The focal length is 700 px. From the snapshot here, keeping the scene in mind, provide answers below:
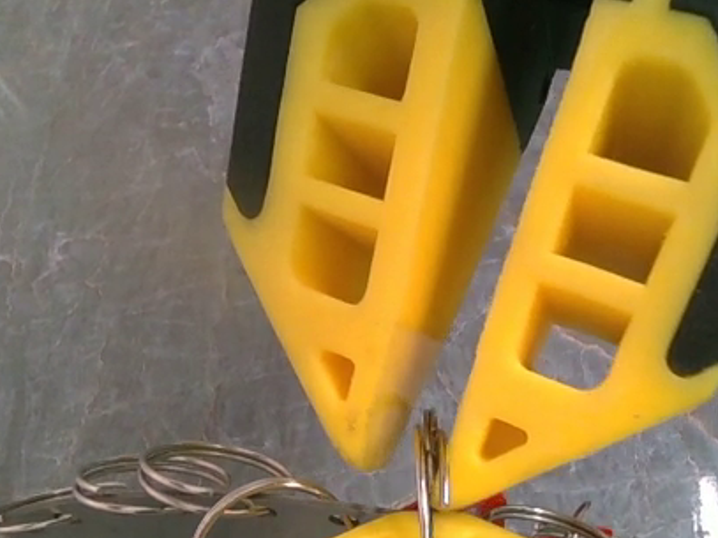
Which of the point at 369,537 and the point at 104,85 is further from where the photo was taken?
the point at 104,85

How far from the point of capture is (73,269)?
0.369 meters

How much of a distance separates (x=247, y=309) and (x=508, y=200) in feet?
0.482

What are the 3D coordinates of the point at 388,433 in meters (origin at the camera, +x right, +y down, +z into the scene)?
(0.004, 0.021, 0.090)

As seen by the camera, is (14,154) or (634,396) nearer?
(634,396)

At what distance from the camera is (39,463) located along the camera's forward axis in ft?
0.985

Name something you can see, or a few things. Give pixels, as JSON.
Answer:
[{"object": "keyring", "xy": [426, 457]}]

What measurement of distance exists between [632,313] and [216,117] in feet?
1.311

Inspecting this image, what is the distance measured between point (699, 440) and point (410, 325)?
240mm

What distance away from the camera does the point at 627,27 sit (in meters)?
0.066

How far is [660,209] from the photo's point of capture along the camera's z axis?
6.7 cm

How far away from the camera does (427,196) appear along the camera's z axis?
0.259 ft

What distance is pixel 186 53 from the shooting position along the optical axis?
48.7cm

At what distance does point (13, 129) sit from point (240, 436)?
0.271 m

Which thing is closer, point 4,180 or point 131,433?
point 131,433

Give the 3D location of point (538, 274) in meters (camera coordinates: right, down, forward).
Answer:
(0.019, 0.001, 0.073)

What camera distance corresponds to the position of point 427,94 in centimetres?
7.6

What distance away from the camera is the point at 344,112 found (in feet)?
0.265
